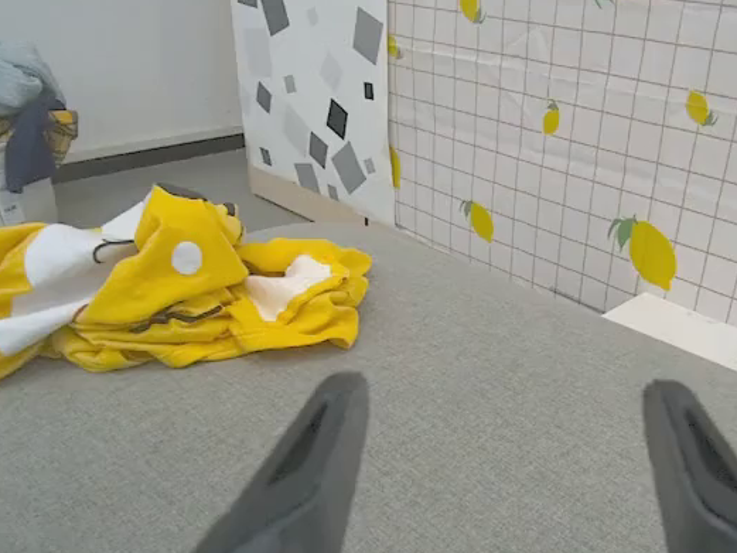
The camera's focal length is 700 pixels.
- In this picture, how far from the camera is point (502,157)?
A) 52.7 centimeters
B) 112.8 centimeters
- B
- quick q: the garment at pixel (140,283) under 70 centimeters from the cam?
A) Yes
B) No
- A
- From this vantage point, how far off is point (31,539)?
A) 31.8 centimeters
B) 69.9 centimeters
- A
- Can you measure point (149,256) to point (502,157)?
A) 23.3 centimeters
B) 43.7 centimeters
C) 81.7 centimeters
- C
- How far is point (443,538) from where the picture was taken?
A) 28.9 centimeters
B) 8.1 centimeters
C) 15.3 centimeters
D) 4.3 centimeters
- A
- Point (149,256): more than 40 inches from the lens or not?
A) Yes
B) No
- B
